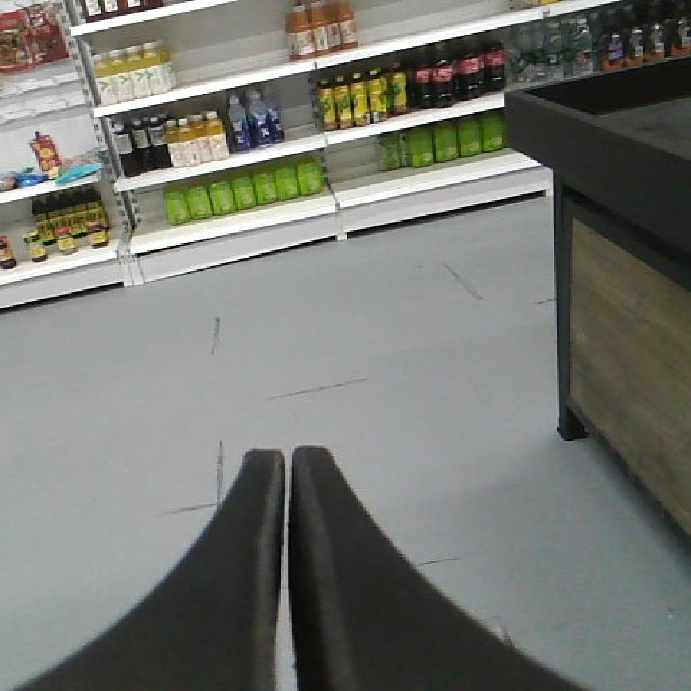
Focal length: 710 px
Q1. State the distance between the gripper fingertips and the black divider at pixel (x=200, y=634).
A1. About 5.5cm from the black divider at pixel (x=200, y=634).

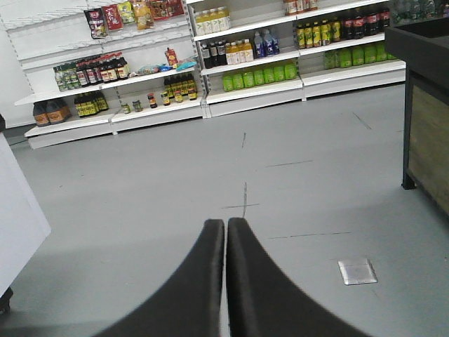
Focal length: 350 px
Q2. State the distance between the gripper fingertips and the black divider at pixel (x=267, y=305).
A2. About 5.3cm from the black divider at pixel (x=267, y=305).

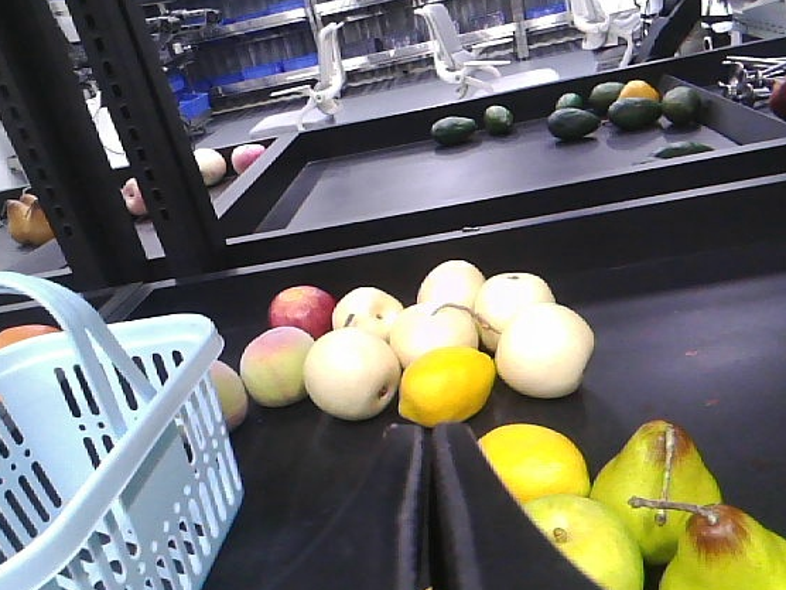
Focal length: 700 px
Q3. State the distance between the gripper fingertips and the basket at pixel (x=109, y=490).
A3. About 29.3cm from the basket at pixel (x=109, y=490).

